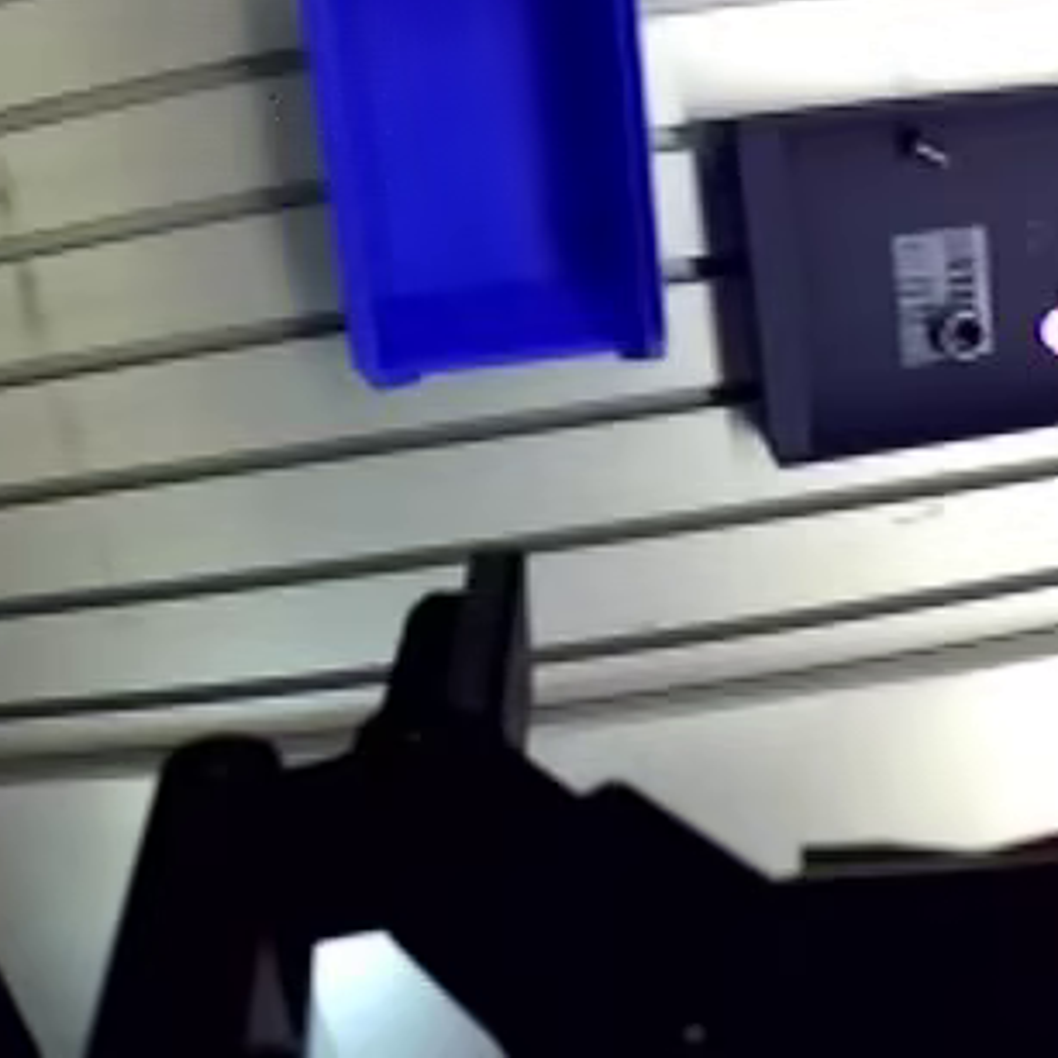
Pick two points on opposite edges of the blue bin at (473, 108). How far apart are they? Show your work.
Actual size ~ 10.3 cm
Edge pixels: (318, 145), (646, 107)
Apparent size = sqrt((646 - 318)**2 + (145 - 107)**2) = 330 px
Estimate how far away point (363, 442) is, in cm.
51.2
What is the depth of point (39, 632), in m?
0.525
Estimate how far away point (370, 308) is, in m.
0.422
